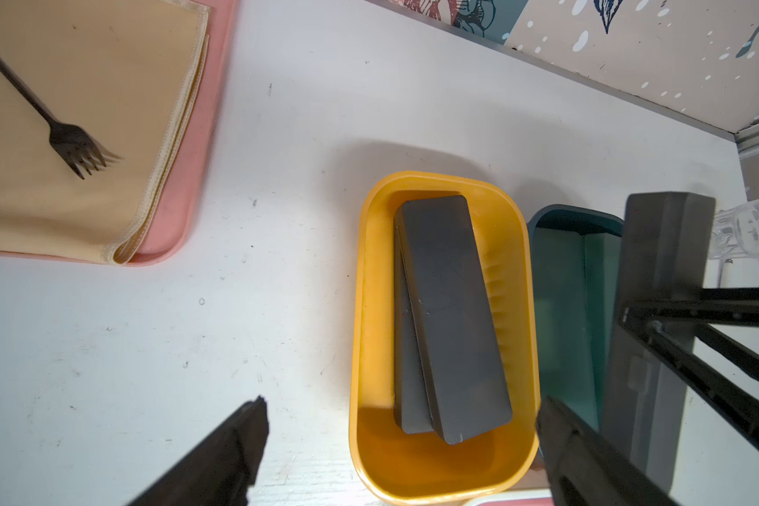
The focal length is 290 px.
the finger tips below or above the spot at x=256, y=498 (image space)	Above
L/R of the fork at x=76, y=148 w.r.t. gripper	Left
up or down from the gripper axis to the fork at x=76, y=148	Up
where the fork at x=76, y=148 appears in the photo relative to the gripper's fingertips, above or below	Above
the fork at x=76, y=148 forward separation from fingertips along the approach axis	7.2 inches
